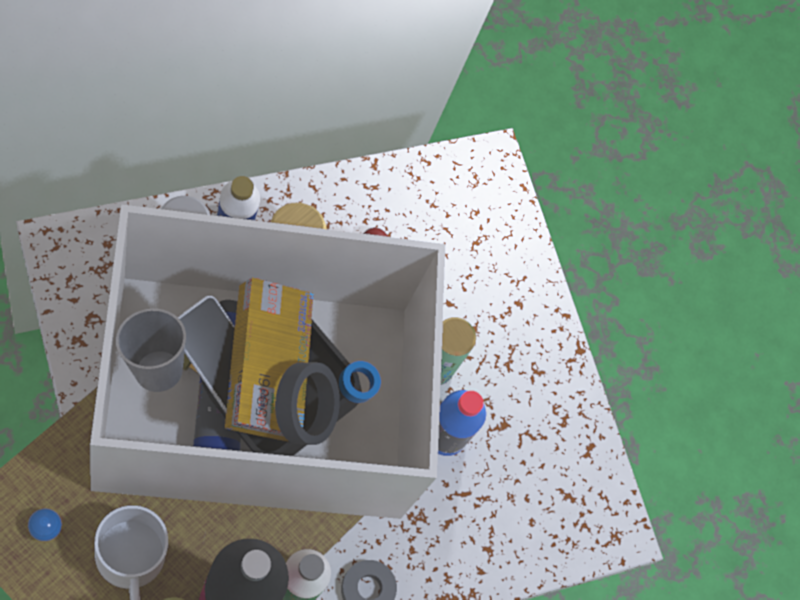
Please tell me the depth of the cup near column 153, row 348 as seen from the camera. Report lengths in metres.
Answer:
1.80
Tell me the distance from the viewpoint to point column 465, row 230. Report lengths in metres.
Answer:
2.09
Along the viewing direction, how far away is the bottle near column 459, row 420 in metres?
Answer:
1.86
Tell me the distance from the viewpoint to point column 783, row 411. Report lengths in metres.
Answer:
3.13
How far from the camera would you say point column 432, row 343 is in metres?
Answer:
1.80
Estimate the depth separation of point column 725, row 536 relative to point column 129, row 24. Report lengths in metres.
Answer:
1.08
Which has the larger distance to the camera, point column 535, row 202 or point column 250, row 486?
Answer:
point column 535, row 202
